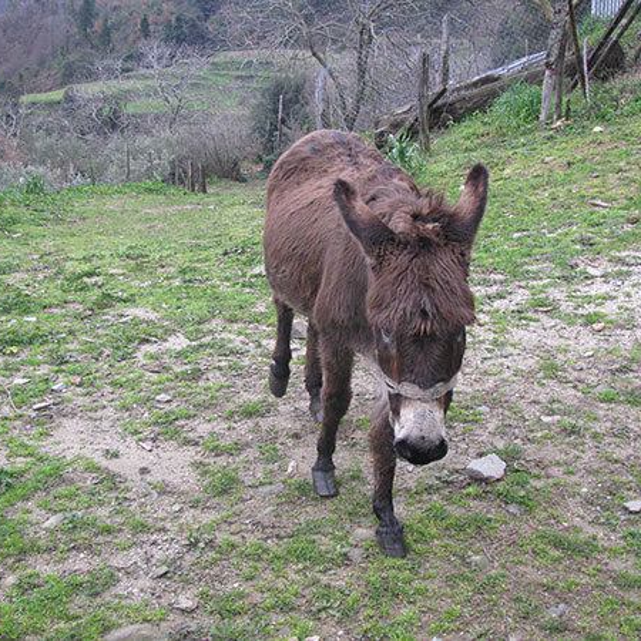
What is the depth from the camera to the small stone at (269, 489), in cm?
346.5
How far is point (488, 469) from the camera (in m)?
3.475
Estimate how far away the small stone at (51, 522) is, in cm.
312.7
